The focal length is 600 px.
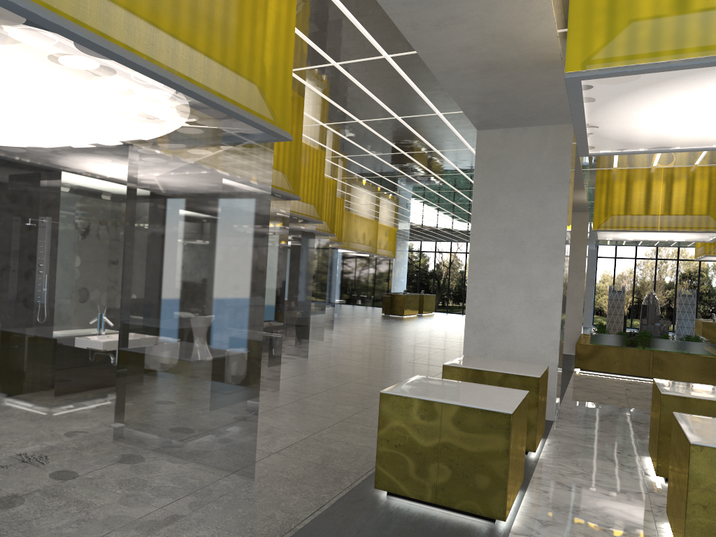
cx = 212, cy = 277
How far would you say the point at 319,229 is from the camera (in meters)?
20.7

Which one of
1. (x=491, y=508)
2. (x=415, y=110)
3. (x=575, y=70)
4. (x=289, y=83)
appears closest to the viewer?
(x=575, y=70)

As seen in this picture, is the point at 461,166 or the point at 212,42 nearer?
the point at 212,42

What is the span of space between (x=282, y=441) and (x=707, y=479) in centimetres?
469

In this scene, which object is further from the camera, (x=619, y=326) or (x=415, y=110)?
(x=619, y=326)

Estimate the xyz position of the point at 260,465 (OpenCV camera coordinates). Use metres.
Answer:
(0.57, 2.29, 7.27)

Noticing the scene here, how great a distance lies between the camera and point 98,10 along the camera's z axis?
4.19 metres

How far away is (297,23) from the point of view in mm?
8437

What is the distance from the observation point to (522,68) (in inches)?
322

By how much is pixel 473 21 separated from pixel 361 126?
709 centimetres

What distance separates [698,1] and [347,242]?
1077 inches

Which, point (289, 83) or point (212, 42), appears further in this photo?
point (289, 83)

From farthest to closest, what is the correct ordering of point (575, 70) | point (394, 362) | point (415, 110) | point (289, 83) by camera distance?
point (394, 362) → point (415, 110) → point (289, 83) → point (575, 70)

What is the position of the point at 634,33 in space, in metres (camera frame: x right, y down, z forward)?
(3.36, -1.94, 4.75)

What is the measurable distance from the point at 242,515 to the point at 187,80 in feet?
13.3

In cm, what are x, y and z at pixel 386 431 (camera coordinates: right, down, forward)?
(184, 164, 636)

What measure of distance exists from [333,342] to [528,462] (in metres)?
13.6

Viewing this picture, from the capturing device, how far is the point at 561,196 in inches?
424

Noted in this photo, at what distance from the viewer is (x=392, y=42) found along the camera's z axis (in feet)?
29.2

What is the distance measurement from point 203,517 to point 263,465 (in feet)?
5.81

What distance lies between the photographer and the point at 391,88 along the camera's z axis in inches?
434

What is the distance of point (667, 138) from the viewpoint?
267 inches

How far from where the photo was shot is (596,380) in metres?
16.2
